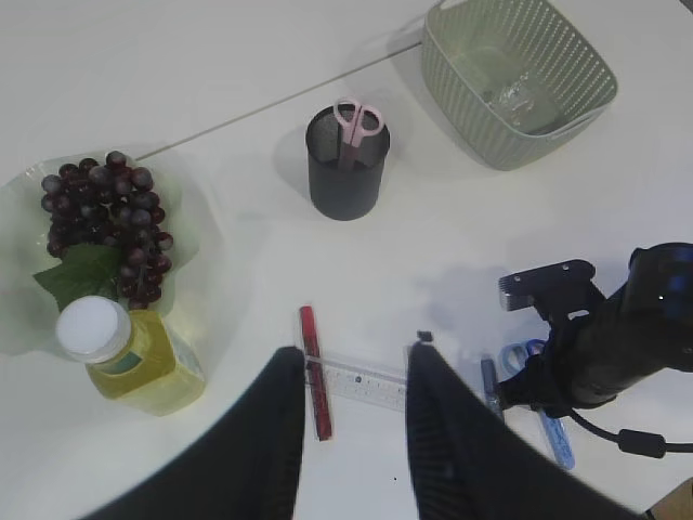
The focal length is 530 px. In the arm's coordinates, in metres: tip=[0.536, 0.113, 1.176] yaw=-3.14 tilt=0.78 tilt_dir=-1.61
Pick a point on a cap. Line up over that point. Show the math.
Cap: at (94, 327)
Going straight down, the gripper lands at: (329, 455)
Gap right in the picture ≈ -0.151 m
Gap up in the picture ≈ 0.065 m
Picture right, in the arm's axes = (cos(yaw), sin(yaw)) = (cos(-3.14), sin(-3.14)) = (-1.000, -0.002)
Picture up, in the arm's axes = (-sin(yaw), cos(yaw)) = (0.002, -1.000)
Move = gap right × picture right + gap up × picture up = -0.151 × (-1.000, -0.002) + 0.065 × (0.002, -1.000) = (0.151, -0.065) m
Goal = tip + move = (0.536, 0.113) + (0.151, -0.065) = (0.687, 0.048) m
Length of the move = √(0.151² + (-0.065)²) = 0.164 m
Lined up before moving (within 0.02 m)? 0.164 ≥ 0.02, so no
